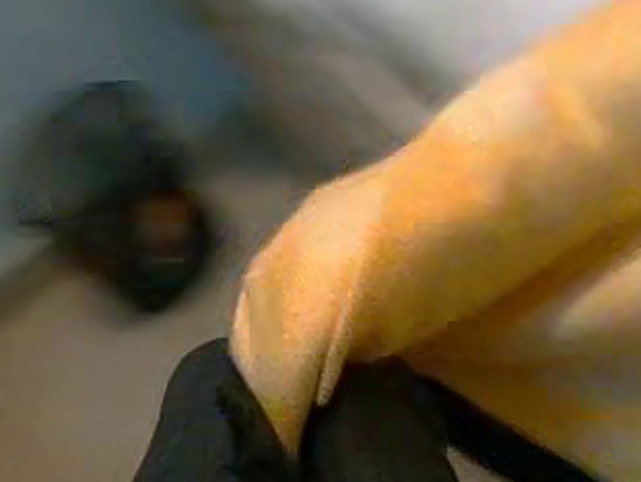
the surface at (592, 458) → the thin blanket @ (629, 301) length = 1.9 centimeters
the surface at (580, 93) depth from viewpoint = 7.7 centimeters
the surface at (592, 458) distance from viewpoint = 9.1 centimeters
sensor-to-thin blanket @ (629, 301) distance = 8.4 centimeters
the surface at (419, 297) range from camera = 7.6 centimeters
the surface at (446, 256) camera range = 7.6 centimeters
